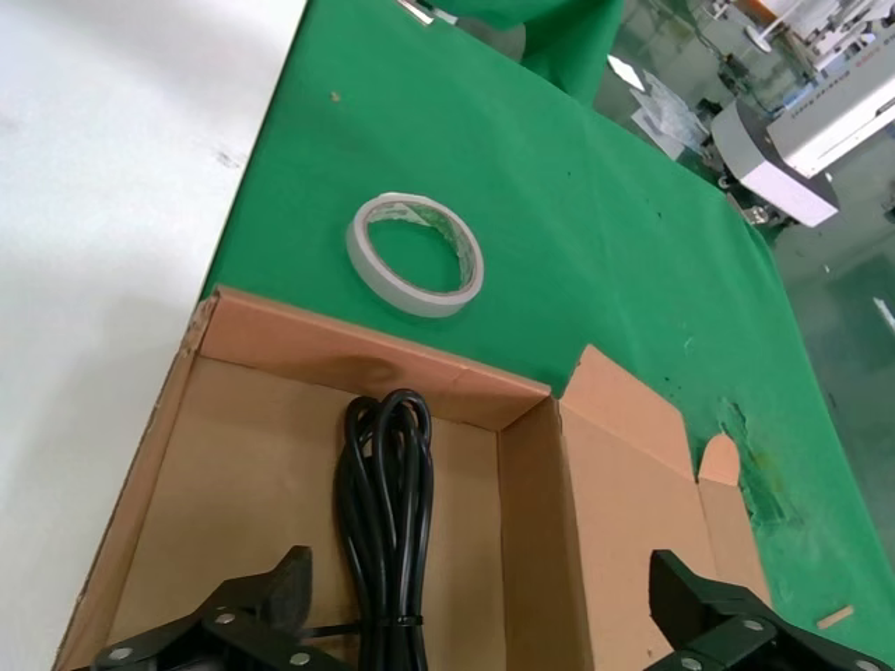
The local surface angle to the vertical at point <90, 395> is 90°.
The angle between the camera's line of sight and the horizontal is 46°.
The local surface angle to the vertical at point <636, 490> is 73°.
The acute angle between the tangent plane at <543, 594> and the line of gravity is 7°.
